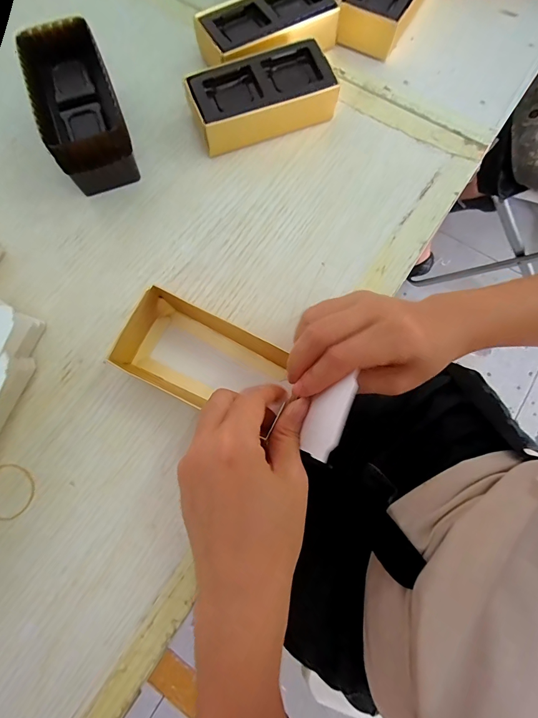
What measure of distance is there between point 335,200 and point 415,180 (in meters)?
0.070

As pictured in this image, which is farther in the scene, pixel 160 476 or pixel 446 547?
pixel 446 547

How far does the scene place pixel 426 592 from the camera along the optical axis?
27.5cm

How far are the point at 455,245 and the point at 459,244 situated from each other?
0.010 metres

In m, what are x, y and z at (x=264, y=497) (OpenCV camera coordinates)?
(-0.002, 0.067, 0.172)

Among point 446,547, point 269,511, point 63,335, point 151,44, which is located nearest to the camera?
point 269,511

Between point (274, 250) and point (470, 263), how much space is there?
1023 mm

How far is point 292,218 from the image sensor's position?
28.5cm

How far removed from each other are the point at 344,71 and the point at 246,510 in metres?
0.380

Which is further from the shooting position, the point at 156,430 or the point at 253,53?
the point at 253,53

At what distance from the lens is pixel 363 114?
313 millimetres

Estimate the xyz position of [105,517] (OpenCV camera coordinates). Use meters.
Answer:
(-0.105, 0.102, 0.226)

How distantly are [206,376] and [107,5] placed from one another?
415mm

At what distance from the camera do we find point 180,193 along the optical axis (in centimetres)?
29.2

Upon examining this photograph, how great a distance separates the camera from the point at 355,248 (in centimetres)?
27.7

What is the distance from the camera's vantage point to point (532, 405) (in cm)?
97.2

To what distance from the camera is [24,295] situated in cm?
26.7

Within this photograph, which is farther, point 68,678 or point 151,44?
point 151,44

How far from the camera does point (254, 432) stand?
0.599 feet

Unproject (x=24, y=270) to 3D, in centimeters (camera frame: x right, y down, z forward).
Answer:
(-19.0, -6.9, 27.3)

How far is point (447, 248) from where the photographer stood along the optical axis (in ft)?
3.586

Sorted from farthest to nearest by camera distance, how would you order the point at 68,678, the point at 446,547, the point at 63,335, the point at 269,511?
1. the point at 446,547
2. the point at 63,335
3. the point at 68,678
4. the point at 269,511

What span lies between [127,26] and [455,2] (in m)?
0.328
